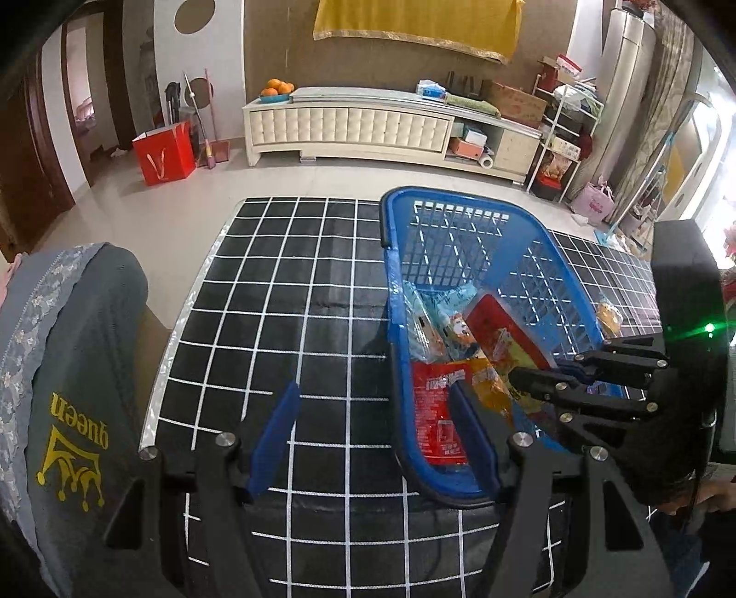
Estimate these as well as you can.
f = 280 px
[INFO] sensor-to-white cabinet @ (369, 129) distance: 51 inches
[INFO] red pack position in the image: (438, 409)
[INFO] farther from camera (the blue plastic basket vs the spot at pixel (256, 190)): the spot at pixel (256, 190)
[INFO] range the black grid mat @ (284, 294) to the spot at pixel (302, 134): 54 inches
